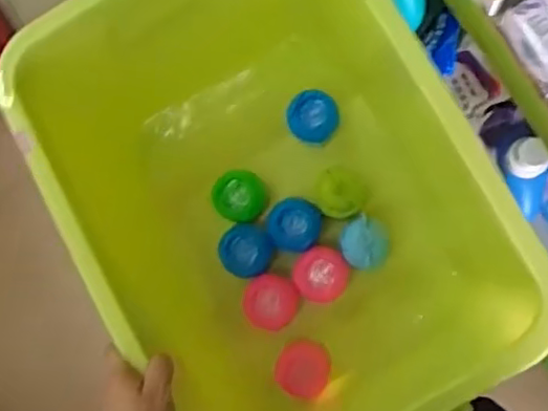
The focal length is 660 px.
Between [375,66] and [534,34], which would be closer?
[534,34]

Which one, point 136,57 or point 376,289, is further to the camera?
point 376,289

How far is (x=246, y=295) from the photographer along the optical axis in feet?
2.690

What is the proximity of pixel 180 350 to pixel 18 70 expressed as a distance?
0.390 meters

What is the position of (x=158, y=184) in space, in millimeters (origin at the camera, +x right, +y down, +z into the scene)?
(-141, -26, 807)

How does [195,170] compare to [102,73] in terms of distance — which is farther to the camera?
[195,170]

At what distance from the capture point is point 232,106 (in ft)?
2.716

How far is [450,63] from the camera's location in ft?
3.232

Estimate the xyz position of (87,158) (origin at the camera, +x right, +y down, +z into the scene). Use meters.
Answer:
(-0.204, -0.051, 0.724)

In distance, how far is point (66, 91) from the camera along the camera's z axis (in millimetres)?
670

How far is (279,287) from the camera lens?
32.75 inches

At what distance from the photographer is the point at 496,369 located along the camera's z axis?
0.565m

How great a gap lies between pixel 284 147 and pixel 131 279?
0.260m

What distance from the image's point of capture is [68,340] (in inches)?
76.14

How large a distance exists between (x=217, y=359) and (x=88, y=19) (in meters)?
0.433

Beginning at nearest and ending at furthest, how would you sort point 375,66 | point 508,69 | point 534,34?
point 534,34, point 508,69, point 375,66

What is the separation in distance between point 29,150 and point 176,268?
261 millimetres

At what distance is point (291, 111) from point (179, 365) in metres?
0.342

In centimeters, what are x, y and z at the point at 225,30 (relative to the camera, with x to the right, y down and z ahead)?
(-5.6, -20.4, 77.2)

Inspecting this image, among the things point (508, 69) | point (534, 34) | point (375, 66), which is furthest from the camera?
point (375, 66)

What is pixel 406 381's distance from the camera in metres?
0.783

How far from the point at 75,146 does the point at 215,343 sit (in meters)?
0.303

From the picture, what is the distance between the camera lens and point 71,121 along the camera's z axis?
2.265 feet
